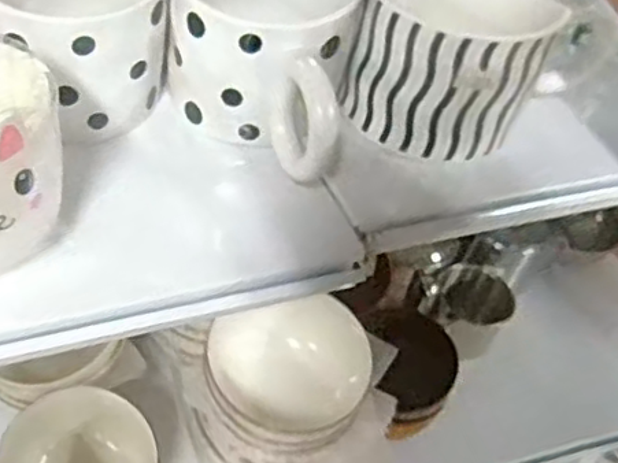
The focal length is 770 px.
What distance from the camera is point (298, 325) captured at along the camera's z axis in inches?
25.12

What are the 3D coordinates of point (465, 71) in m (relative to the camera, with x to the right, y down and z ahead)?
(0.071, -0.077, 0.382)

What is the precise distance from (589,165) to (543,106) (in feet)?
0.16

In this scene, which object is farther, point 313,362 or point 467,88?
point 313,362

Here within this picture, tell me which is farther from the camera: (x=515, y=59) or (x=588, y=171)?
(x=588, y=171)

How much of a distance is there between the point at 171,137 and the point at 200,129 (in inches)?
0.65

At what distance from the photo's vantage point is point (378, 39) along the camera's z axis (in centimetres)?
39.3

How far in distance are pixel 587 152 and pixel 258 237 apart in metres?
0.20

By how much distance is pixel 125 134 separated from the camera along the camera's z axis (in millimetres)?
395

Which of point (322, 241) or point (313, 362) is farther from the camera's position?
point (313, 362)

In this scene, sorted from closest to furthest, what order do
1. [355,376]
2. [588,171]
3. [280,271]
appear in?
[280,271] < [588,171] < [355,376]

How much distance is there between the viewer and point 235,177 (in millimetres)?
398

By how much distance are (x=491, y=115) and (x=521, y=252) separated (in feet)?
1.53

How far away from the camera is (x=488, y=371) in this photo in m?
0.82

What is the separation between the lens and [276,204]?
0.39m

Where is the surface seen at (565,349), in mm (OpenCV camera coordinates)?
(255, 120, 871)

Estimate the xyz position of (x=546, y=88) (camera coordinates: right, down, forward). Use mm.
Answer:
(132, -84, 473)

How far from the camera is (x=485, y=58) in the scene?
14.83 inches

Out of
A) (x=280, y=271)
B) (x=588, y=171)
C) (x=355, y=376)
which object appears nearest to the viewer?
(x=280, y=271)

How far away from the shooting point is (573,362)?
0.87 m

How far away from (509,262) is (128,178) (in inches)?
21.85

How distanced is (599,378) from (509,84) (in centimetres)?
57.5

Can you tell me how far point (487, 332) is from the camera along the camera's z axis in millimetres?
819
